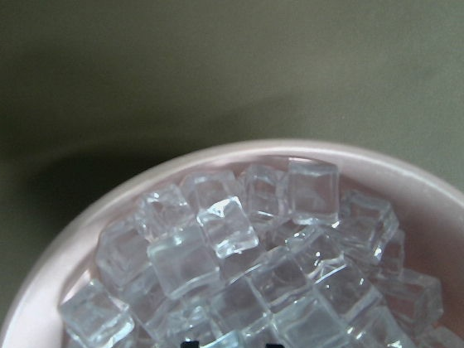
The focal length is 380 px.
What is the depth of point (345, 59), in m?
0.211
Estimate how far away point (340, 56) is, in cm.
21.0
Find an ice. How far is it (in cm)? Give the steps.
Position in the image: (98, 322)
Edge pixels: (75, 295), (117, 341)
Size in pixels = √((117 − 75)² + (341 − 295)²) = 62 px
True size ≈ 3.0 cm
Distance from the camera = focal length × true size / size in pixels = 380 × 3.0 / 62 = 18.4 cm
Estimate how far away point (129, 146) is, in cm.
21.8
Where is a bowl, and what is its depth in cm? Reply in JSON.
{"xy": [427, 205], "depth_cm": 14.2}
